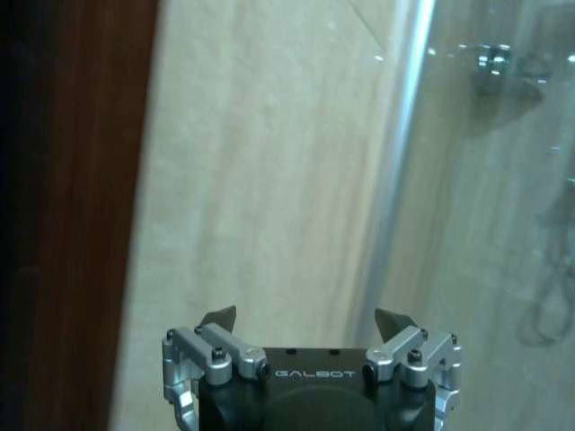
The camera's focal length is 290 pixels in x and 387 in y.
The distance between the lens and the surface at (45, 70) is 28.1 centimetres.
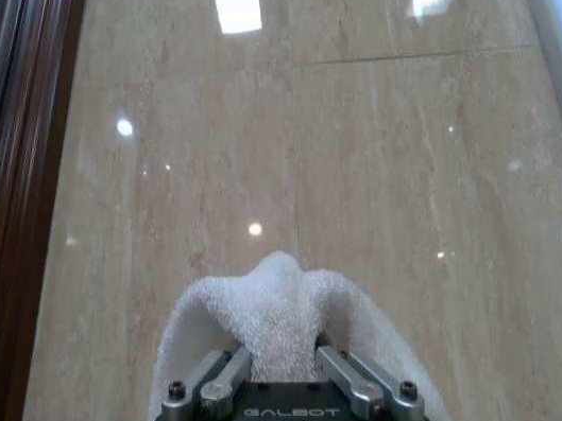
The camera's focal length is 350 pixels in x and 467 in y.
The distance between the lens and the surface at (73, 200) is 33.3 centimetres.
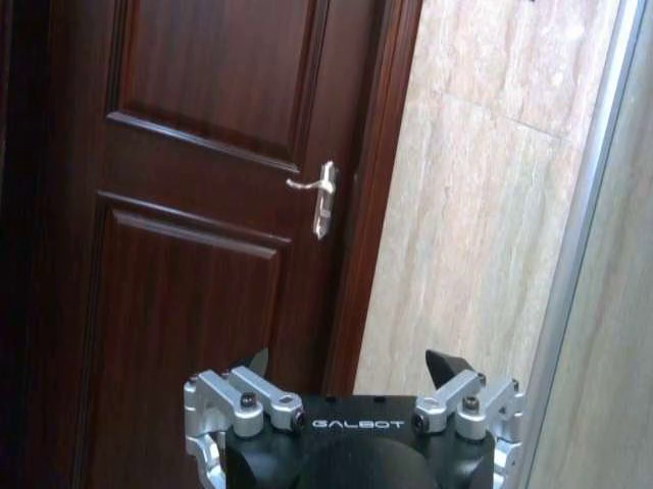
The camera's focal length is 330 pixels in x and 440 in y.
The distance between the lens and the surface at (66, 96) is 71.9 centimetres.
